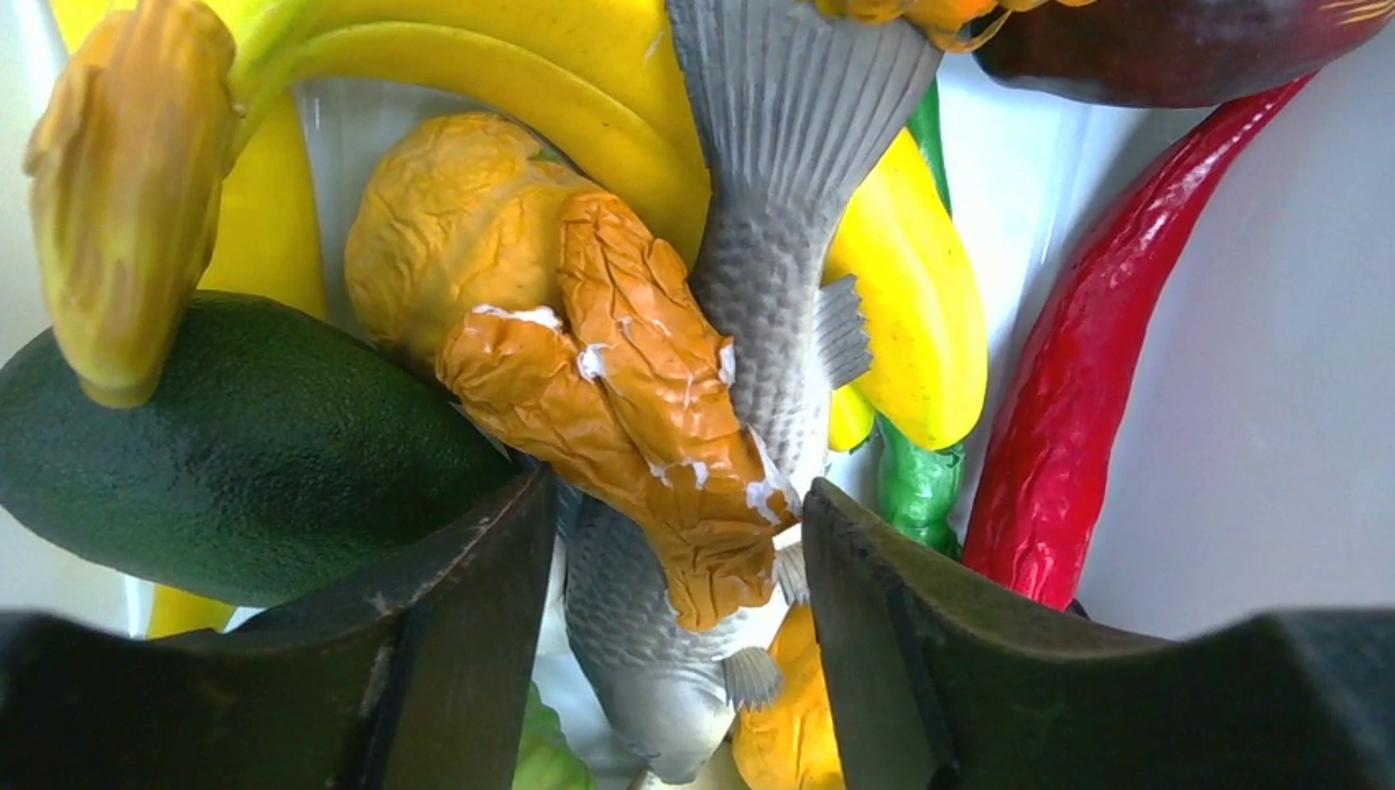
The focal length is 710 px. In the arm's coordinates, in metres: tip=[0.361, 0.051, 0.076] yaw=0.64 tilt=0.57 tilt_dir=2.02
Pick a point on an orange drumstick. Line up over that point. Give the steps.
Orange drumstick: at (642, 395)
Going straight down, the gripper lands at: (675, 491)
Offset right in the image ≈ -0.007 m
Offset up in the image ≈ 0.026 m
Image right, in the arm's axes = (cos(yaw), sin(yaw)) = (cos(0.64), sin(0.64)) = (0.802, 0.597)
Image up, in the arm's axes = (-sin(yaw), cos(yaw)) = (-0.597, 0.802)
Move = offset right × image right + offset up × image up = -0.007 × (0.802, 0.597) + 0.026 × (-0.597, 0.802) = (-0.021, 0.017) m
Target = tip + move = (0.361, 0.051) + (-0.021, 0.017) = (0.340, 0.068) m
Distance to move = √((-0.021)² + 0.017²) = 0.027 m
Lined up already (within 0.02 m)? 0.027 ≥ 0.02, so no
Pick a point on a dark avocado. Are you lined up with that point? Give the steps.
Dark avocado: at (232, 445)
Going straight down, the gripper lands at: (675, 491)
Offset right in the image ≈ -0.071 m
Offset up in the image ≈ 0.023 m
Image right, in the arm's axes = (cos(yaw), sin(yaw)) = (cos(0.64), sin(0.64)) = (0.802, 0.597)
Image up, in the arm's axes = (-sin(yaw), cos(yaw)) = (-0.597, 0.802)
Move = offset right × image right + offset up × image up = -0.071 × (0.802, 0.597) + 0.023 × (-0.597, 0.802) = (-0.071, -0.024) m
Target = tip + move = (0.361, 0.051) + (-0.071, -0.024) = (0.290, 0.027) m
Distance to move = √((-0.071)² + (-0.024)²) = 0.075 m
Lined up (within 0.02 m)? 0.075 ≥ 0.02, so no
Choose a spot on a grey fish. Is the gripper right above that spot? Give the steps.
Grey fish: at (759, 297)
Going straight down, the gripper lands at: (675, 491)
Offset right in the image ≈ 0.015 m
Offset up in the image ≈ 0.041 m
Image right, in the arm's axes = (cos(yaw), sin(yaw)) = (cos(0.64), sin(0.64)) = (0.802, 0.597)
Image up, in the arm's axes = (-sin(yaw), cos(yaw)) = (-0.597, 0.802)
Move = offset right × image right + offset up × image up = 0.015 × (0.802, 0.597) + 0.041 × (-0.597, 0.802) = (-0.012, 0.042) m
Target = tip + move = (0.361, 0.051) + (-0.012, 0.042) = (0.349, 0.093) m
Distance to move = √((-0.012)² + 0.042²) = 0.044 m
Lined up (within 0.02 m)? 0.044 ≥ 0.02, so no
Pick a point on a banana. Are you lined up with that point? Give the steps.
Banana: at (495, 66)
Going straight down, the gripper lands at: (675, 491)
Offset right in the image ≈ -0.030 m
Offset up in the image ≈ 0.081 m
Image right, in the arm's axes = (cos(yaw), sin(yaw)) = (cos(0.64), sin(0.64)) = (0.802, 0.597)
Image up, in the arm's axes = (-sin(yaw), cos(yaw)) = (-0.597, 0.802)
Move = offset right × image right + offset up × image up = -0.030 × (0.802, 0.597) + 0.081 × (-0.597, 0.802) = (-0.072, 0.047) m
Target = tip + move = (0.361, 0.051) + (-0.072, 0.047) = (0.289, 0.098) m
Distance to move = √((-0.072)² + 0.047²) = 0.086 m
Lined up (within 0.02 m)? 0.086 ≥ 0.02, so no
